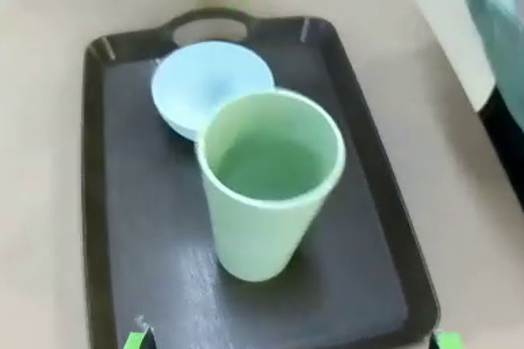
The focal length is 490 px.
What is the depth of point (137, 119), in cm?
48.4
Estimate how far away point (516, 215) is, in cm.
48.5
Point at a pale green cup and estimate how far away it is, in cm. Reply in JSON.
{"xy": [270, 150], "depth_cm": 35.9}
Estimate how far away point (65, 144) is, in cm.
46.6
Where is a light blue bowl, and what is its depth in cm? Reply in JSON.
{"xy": [203, 75], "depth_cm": 45.2}
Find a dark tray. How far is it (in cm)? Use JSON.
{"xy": [354, 295], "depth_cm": 42.0}
